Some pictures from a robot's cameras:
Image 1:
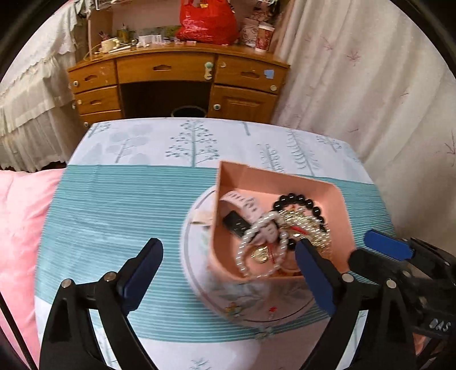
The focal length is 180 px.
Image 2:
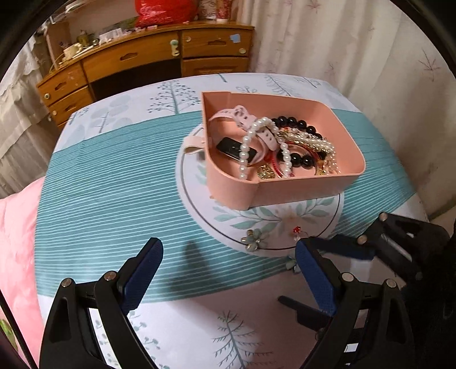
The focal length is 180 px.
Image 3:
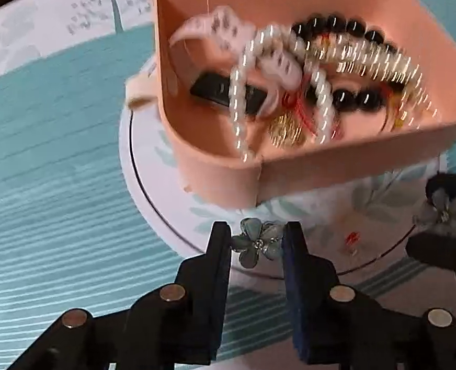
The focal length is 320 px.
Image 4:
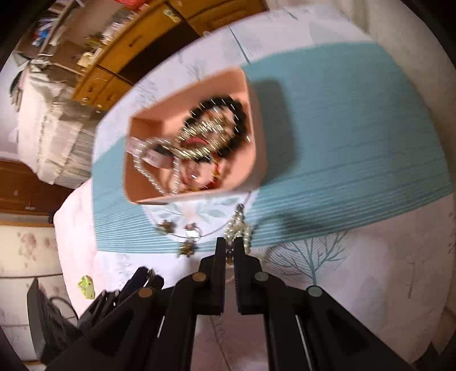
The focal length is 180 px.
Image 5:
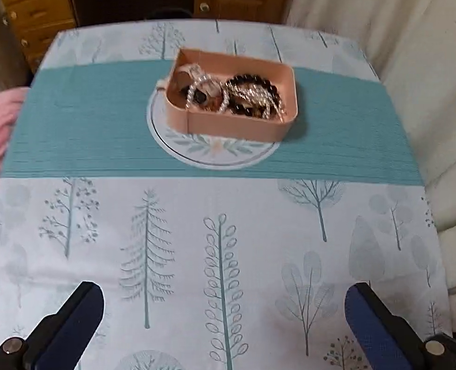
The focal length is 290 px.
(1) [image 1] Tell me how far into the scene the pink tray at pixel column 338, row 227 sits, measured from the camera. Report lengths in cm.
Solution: 20 cm
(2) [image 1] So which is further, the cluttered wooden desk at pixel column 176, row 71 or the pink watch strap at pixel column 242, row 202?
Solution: the cluttered wooden desk
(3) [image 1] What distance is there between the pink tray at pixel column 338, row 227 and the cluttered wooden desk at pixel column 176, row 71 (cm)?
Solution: 84 cm
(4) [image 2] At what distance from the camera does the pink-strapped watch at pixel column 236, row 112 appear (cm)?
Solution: 14 cm
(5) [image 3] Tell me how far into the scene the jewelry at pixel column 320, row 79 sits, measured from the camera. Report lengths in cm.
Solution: 16 cm
